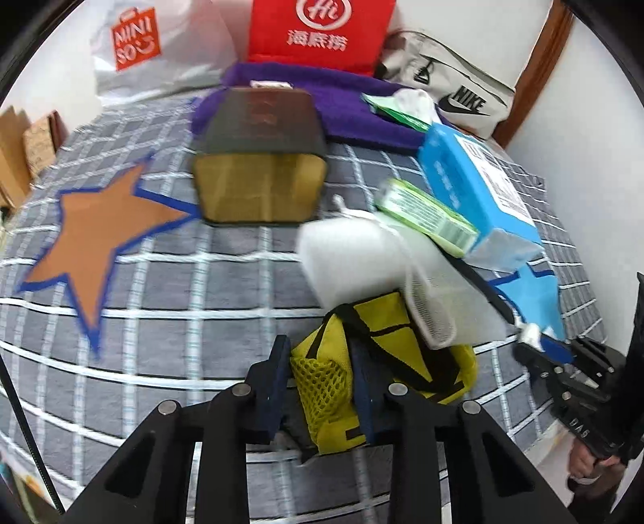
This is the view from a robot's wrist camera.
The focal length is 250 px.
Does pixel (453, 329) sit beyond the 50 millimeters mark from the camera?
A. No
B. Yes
B
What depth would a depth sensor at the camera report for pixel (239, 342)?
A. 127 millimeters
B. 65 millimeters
A
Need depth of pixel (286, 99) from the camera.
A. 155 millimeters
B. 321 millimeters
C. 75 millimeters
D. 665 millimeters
A
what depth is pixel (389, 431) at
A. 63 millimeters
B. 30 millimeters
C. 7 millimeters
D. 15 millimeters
A
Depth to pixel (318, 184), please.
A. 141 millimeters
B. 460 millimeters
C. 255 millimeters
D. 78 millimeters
A
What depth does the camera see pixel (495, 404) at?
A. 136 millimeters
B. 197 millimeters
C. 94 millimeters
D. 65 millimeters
A
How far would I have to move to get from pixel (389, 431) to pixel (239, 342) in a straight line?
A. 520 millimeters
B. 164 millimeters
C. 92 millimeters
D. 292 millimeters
C
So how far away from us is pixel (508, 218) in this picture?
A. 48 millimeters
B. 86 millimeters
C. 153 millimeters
C
